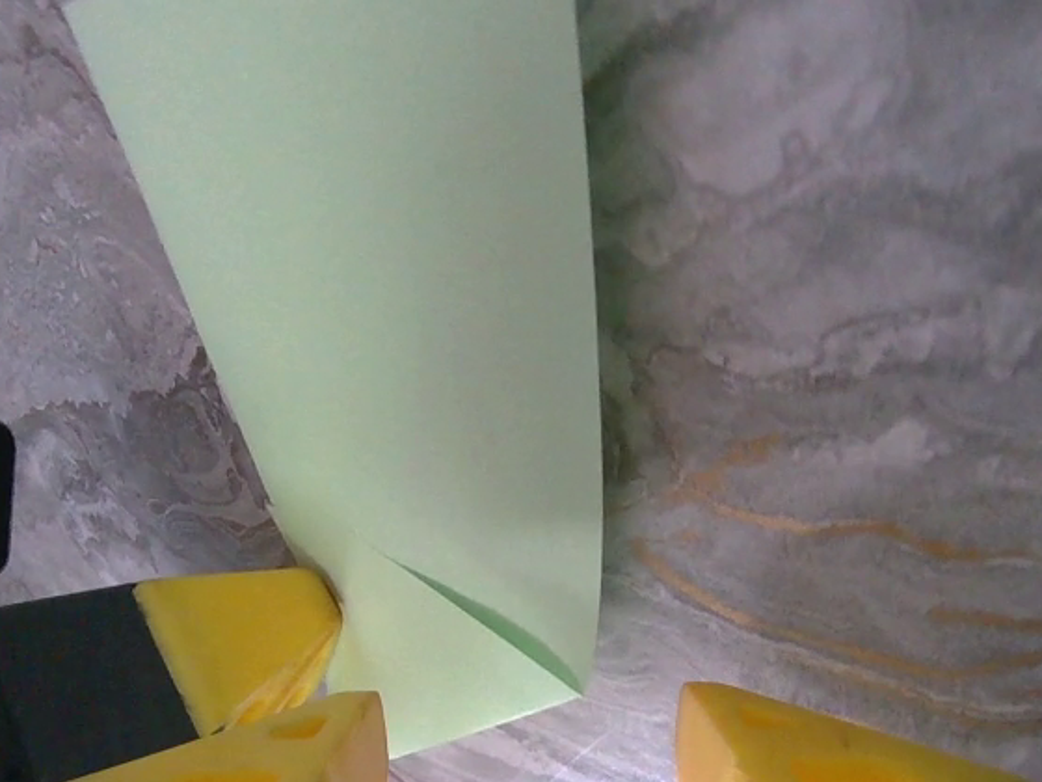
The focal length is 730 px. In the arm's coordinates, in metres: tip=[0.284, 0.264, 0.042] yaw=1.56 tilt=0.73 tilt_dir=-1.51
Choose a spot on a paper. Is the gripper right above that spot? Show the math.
Paper: pixel (360, 168)
Where the gripper would land: (646, 618)
Gap right in the image ≈ -0.051 m
Gap up in the image ≈ 0.061 m
Image right, in the arm's axes = (cos(yaw), sin(yaw)) = (cos(1.56), sin(1.56)) = (0.011, 1.000)
Image up, in the arm's axes = (-sin(yaw), cos(yaw)) = (-1.000, 0.011)
Move = gap right × image right + gap up × image up = -0.051 × (0.011, 1.000) + 0.061 × (-1.000, 0.011) = (-0.062, -0.050) m
New position = tip + move = (0.284, 0.264) + (-0.062, -0.050) = (0.222, 0.214) m
Distance to move = √((-0.062)² + (-0.050)²) = 0.080 m
Lined up (within 0.02 m)? 0.080 ≥ 0.02, so no
